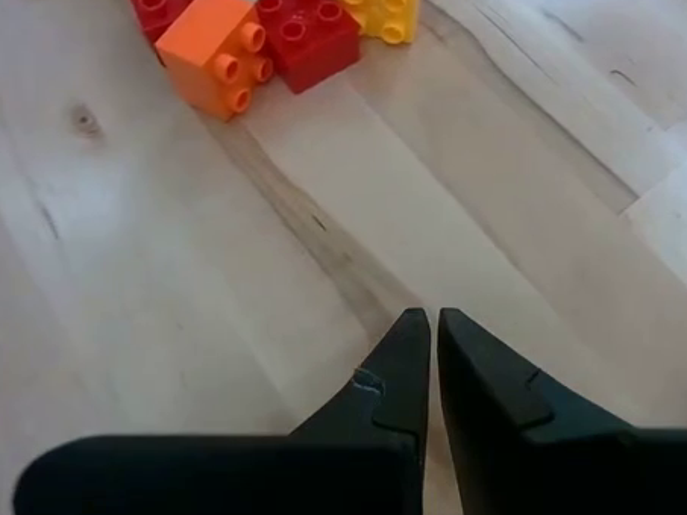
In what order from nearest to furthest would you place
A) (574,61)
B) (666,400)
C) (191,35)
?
(666,400) → (191,35) → (574,61)

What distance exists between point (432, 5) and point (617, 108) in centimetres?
9.0

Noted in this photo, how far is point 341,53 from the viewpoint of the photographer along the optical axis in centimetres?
19.2

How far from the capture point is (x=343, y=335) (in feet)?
0.54

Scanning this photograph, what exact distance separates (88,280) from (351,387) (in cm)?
13.7

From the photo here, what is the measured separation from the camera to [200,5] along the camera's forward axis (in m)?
0.17

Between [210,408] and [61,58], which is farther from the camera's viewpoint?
[61,58]

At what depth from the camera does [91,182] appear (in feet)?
0.62

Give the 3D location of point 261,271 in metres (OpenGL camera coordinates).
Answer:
(-0.027, -0.005, -0.173)

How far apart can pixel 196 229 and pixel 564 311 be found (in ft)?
0.43

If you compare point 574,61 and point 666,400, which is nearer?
point 666,400

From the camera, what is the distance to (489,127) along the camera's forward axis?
187mm

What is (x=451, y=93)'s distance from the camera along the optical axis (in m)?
0.19

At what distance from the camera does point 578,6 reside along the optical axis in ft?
0.68

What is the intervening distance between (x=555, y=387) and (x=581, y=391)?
0.10m

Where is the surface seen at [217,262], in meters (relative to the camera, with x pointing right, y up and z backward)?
(-0.043, -0.002, -0.175)

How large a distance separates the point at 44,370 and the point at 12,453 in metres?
0.03

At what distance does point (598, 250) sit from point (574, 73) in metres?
0.08

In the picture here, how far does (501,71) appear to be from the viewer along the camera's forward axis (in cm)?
19.6

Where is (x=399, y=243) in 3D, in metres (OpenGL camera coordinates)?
(0.020, 0.005, -0.173)

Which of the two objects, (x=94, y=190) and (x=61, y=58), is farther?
(x=61, y=58)

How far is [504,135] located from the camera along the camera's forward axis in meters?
0.19

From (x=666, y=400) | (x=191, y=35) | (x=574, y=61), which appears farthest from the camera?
(x=574, y=61)
